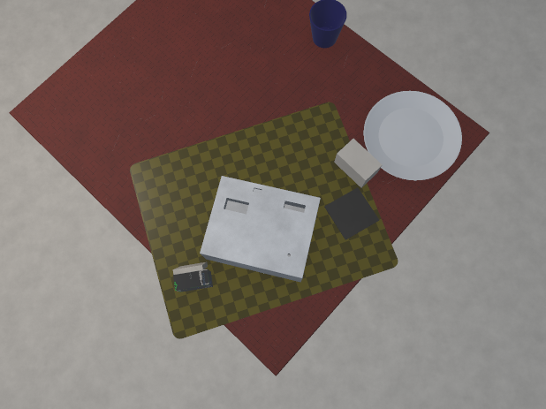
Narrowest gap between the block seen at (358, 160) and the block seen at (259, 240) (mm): 102
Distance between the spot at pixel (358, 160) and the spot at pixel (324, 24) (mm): 374
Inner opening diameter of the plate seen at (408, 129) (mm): 213
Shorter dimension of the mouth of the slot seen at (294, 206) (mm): 16
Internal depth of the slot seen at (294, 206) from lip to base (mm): 27
